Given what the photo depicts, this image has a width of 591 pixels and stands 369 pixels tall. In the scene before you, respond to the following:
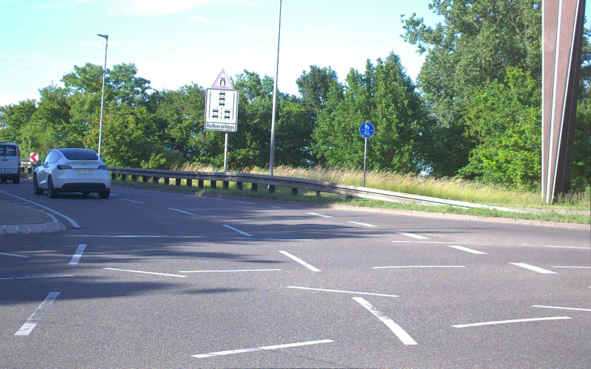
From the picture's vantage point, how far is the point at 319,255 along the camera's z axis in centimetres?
1760

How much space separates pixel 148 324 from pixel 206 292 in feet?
8.24

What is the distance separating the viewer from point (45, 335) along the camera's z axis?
910 cm

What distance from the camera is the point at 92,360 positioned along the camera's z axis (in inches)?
322

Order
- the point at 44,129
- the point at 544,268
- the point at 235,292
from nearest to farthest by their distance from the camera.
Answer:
the point at 235,292
the point at 544,268
the point at 44,129

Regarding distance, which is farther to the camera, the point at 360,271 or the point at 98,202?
the point at 98,202

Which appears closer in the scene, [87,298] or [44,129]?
[87,298]

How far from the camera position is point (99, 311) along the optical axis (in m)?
10.7

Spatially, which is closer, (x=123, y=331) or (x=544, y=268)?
(x=123, y=331)

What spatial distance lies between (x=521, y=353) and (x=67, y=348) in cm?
381

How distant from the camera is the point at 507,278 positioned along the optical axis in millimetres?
14765

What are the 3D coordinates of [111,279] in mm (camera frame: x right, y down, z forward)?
(-2340, 1252, 13536)

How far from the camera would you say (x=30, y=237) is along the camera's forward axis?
19029 mm

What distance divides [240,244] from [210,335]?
30.8 ft

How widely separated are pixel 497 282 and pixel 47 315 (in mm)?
6675

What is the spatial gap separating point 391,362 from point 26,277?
6.59 meters

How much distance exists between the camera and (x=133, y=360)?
8.29 metres

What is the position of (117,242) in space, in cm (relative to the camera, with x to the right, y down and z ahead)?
(-311, 108, 1867)

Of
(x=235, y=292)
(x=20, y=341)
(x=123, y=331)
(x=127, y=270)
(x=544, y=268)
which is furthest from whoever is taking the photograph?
(x=544, y=268)

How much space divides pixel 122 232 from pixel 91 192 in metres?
13.0

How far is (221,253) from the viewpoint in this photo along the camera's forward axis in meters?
17.5

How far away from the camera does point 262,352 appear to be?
8.70 metres

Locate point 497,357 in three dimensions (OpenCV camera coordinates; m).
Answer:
(1.68, 1.45, 8.68)
